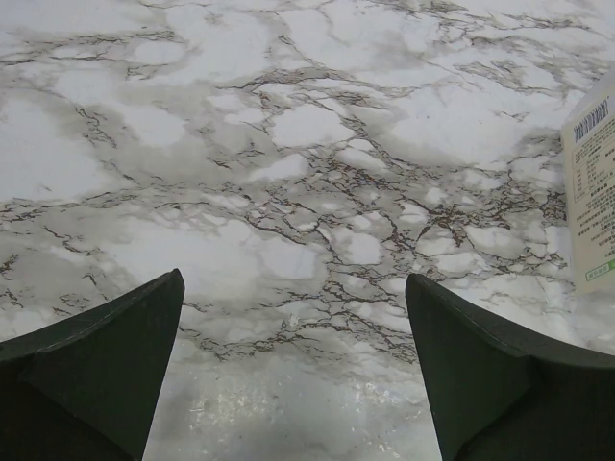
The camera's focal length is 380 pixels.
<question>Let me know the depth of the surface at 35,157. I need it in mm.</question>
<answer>218 mm.</answer>
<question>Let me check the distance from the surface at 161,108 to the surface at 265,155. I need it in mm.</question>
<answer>78 mm.</answer>
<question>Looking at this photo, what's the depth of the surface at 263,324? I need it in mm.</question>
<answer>194 mm.</answer>
